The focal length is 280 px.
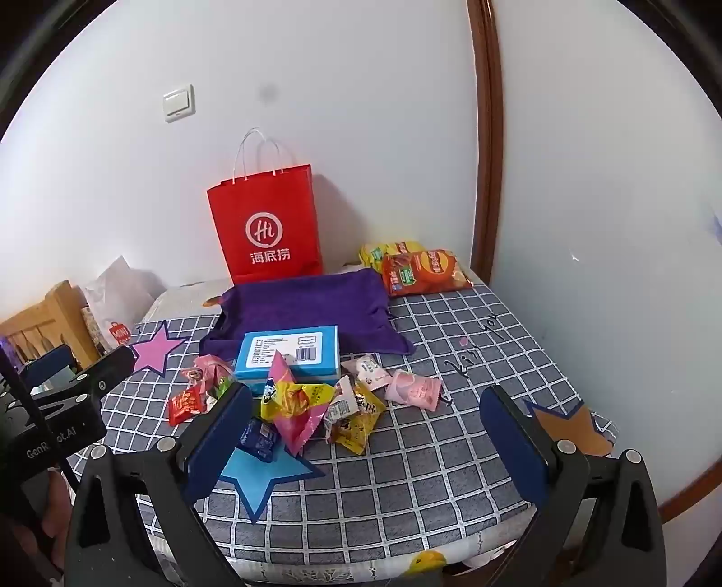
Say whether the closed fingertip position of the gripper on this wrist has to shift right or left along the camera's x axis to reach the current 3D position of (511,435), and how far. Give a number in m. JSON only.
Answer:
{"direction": "right", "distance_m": 0.049}

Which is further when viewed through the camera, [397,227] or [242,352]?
[397,227]

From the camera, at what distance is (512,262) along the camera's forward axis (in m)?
0.68

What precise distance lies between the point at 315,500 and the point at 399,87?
0.82 meters

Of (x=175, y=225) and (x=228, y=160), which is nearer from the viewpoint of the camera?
(x=228, y=160)

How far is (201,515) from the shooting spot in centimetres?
22.2

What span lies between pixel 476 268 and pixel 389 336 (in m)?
0.51

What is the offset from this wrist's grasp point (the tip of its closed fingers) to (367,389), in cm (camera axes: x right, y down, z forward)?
(0.0, 7.1, 22.5)

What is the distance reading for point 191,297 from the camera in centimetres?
64.5

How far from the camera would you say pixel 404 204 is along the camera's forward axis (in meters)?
0.71

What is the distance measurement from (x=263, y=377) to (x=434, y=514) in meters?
0.29

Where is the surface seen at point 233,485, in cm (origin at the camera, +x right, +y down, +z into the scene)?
(-16.7, 22.3, 26.7)

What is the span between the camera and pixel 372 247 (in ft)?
2.26

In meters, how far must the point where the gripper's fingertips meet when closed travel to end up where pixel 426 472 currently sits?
0.24

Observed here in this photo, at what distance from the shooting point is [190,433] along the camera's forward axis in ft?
0.22

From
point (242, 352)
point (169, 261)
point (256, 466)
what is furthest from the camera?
point (169, 261)

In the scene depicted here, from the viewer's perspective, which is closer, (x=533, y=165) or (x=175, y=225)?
(x=533, y=165)

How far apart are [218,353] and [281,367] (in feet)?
0.63

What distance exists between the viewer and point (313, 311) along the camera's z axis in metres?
0.56

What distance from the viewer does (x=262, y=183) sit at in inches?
19.78

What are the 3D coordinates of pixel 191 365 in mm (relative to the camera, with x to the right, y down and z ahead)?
(-333, 111, 443)

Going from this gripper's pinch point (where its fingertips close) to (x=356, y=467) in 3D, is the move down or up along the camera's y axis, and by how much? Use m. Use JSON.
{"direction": "down", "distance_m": 0.157}

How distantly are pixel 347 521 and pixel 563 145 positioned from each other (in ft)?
2.38

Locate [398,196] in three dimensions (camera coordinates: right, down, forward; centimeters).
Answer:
(8.4, -29.5, 69.5)

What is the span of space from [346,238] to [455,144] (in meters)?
0.40

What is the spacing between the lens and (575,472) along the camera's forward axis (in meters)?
0.05

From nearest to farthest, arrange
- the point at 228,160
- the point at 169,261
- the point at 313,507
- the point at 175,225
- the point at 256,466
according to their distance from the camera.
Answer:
the point at 313,507, the point at 256,466, the point at 228,160, the point at 175,225, the point at 169,261
